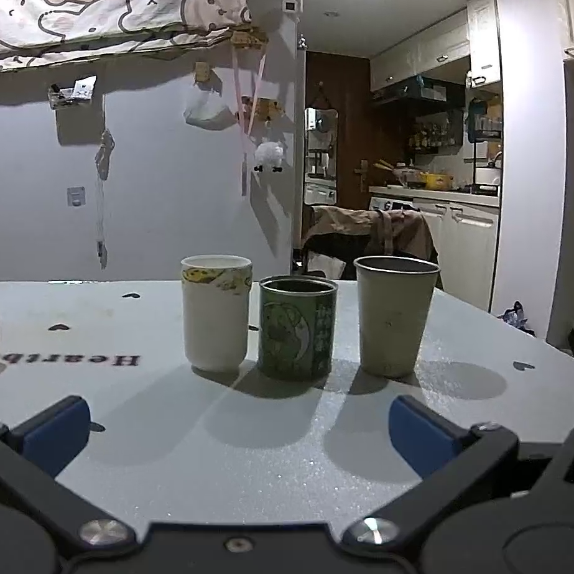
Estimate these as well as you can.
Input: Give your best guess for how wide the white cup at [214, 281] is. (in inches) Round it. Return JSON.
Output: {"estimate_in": 2}
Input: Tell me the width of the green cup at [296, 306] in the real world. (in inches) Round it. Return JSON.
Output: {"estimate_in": 3}
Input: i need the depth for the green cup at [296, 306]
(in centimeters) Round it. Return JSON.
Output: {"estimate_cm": 40}
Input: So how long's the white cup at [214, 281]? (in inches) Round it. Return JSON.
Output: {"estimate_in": 4}
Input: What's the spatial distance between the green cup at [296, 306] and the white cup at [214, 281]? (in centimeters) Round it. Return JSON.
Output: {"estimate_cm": 7}
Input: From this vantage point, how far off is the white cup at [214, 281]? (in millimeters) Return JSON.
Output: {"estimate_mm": 398}
